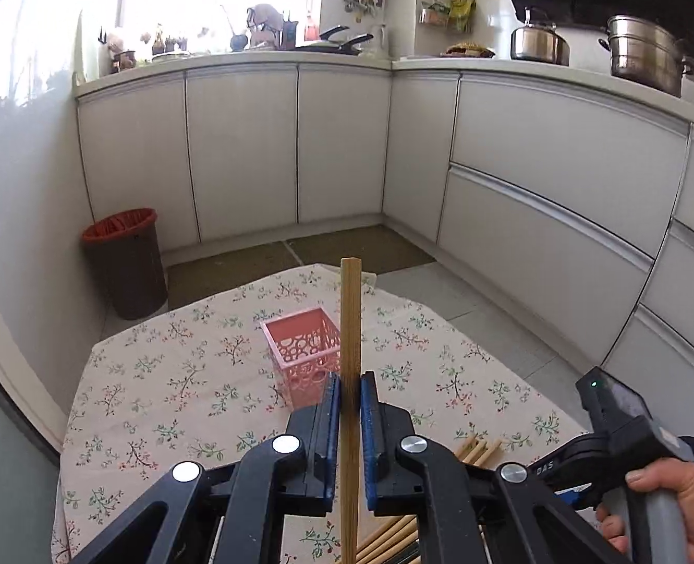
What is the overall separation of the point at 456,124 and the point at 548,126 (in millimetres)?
348

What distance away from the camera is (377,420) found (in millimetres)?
85

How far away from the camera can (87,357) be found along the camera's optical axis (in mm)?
652

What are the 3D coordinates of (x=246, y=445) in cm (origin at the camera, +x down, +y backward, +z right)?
(17.6, -30.7, -11.1)

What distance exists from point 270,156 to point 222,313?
80.7cm

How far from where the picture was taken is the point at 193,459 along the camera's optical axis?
281mm

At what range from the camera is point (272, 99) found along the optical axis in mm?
991

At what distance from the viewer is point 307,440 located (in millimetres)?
80

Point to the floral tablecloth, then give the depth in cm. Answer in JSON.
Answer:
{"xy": [170, 379], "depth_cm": 37.6}

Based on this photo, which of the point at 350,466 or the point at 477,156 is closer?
the point at 350,466

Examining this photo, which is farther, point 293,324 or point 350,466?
point 293,324

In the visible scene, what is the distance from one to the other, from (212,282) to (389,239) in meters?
0.754

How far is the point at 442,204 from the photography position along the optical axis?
109.1 cm

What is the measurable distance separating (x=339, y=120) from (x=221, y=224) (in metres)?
0.604

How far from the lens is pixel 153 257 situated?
0.858 m

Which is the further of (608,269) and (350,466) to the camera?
(608,269)

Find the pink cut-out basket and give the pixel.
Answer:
(302, 351)

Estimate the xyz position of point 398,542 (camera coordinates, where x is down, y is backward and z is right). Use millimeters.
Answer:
(234, -218, 46)

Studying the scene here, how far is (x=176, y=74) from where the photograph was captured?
0.787 m
